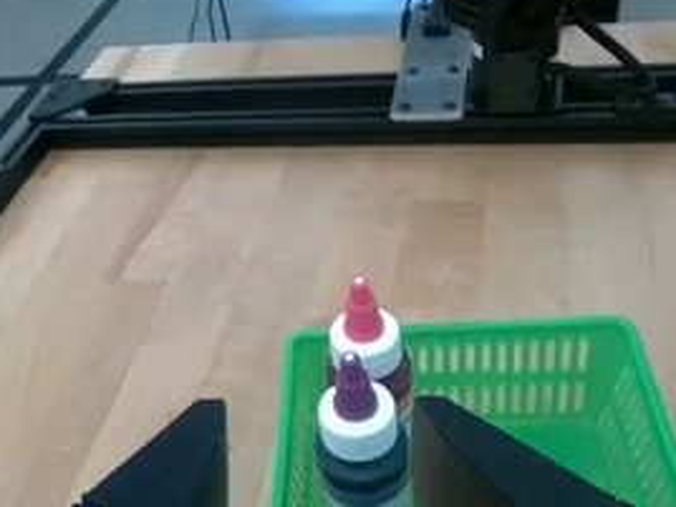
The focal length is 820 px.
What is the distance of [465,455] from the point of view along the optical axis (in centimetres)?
8.8

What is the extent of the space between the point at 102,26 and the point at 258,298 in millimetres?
2736

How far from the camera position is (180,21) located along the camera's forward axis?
2.90 metres

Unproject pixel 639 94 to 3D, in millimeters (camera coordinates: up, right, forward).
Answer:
(103, 194, 562)

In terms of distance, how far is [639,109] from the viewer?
55.3 centimetres

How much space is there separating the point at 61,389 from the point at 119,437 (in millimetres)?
53

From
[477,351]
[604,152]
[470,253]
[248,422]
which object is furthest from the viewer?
[604,152]

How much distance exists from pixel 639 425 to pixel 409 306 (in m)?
0.16

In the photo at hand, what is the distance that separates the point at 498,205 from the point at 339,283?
118 mm

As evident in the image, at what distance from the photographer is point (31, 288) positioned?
1.666 ft

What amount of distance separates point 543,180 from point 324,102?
176 mm

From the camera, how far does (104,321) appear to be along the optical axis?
18.75 inches

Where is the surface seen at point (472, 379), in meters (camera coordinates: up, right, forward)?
(-0.058, 0.060, 0.382)

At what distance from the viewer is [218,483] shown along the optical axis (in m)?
0.08

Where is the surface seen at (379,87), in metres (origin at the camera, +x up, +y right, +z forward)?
(0.123, 0.029, 0.618)

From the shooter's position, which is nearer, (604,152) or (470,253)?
(470,253)

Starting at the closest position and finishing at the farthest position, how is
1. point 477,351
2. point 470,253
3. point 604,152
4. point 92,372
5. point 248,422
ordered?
1. point 477,351
2. point 248,422
3. point 92,372
4. point 470,253
5. point 604,152

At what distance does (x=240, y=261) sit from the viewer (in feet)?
1.67

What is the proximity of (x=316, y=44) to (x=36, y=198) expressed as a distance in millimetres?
273

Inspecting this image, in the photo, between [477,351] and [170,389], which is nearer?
[477,351]

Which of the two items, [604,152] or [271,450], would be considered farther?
[604,152]

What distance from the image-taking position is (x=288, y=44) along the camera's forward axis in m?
0.71

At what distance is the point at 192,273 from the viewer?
50.5 cm
